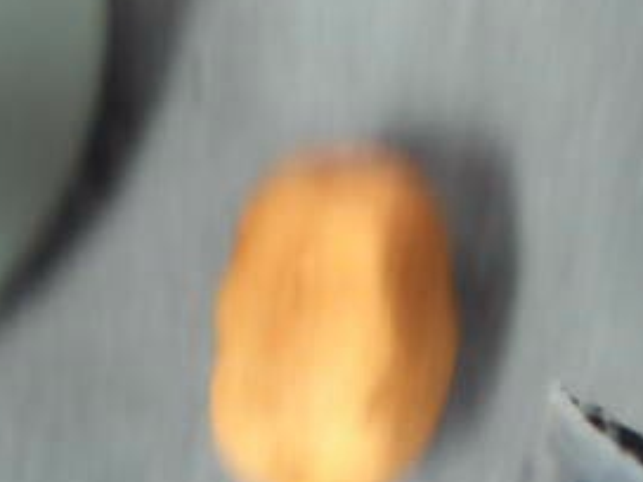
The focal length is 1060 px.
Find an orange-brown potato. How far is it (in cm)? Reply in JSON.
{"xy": [336, 296], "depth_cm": 26.0}
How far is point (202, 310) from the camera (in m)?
0.341
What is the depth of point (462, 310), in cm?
29.7
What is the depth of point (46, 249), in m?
0.382
